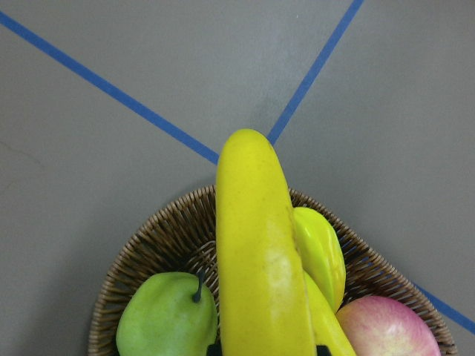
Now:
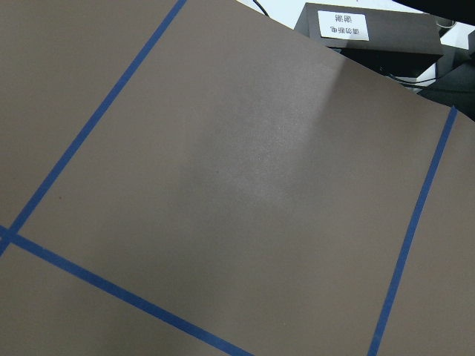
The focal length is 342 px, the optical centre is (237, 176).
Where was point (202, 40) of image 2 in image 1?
out of view
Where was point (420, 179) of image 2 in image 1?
out of view
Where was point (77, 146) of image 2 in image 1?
out of view
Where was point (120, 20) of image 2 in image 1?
out of view
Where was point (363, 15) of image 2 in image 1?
out of view
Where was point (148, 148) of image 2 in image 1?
out of view
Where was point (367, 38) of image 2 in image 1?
out of view
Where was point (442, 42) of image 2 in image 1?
out of view
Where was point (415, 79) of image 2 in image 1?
out of view
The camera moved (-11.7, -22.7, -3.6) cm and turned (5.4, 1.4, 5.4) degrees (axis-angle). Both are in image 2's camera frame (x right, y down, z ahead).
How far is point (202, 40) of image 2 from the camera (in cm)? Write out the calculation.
Match in image 1: out of view, so can't triangulate
Estimated depth ≈ 45.0 cm
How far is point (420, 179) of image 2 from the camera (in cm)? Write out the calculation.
Match in image 1: out of view, so can't triangulate
Estimated depth ≈ 44.0 cm
